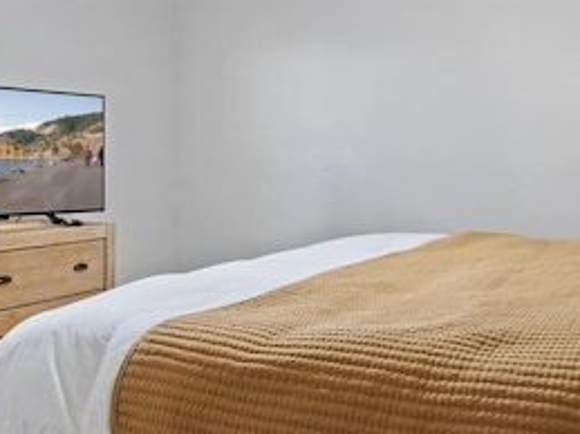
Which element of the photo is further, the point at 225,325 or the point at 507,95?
the point at 507,95

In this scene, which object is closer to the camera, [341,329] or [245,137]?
[341,329]

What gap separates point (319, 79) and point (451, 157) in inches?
38.7

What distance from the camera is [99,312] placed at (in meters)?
1.69

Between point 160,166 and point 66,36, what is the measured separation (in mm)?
1011

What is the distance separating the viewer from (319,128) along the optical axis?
168 inches

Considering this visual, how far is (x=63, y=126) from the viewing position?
11.7 feet

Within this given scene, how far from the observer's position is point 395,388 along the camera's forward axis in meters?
1.21

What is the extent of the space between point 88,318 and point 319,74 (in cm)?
287

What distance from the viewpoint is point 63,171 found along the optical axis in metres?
3.58

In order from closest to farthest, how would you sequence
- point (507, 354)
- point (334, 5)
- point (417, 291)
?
1. point (507, 354)
2. point (417, 291)
3. point (334, 5)

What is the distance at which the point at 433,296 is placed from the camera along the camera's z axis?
178cm

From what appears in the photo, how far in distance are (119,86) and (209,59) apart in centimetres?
60

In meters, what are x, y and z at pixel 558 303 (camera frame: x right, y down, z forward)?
(0.66, 0.21, 1.61)

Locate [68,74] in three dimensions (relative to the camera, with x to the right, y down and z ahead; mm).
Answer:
(-1159, -784, 4047)

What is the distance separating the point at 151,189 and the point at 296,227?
0.96m

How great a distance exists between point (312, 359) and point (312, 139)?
3.06 meters

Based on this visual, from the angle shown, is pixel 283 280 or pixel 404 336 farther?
pixel 283 280

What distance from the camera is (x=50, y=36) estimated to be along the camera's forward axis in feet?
12.9

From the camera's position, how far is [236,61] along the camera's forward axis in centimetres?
453

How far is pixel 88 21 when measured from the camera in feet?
13.6

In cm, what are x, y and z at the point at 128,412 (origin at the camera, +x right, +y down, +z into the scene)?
(-29, 37, 144)

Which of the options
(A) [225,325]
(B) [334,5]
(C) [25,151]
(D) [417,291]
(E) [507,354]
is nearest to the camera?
(E) [507,354]
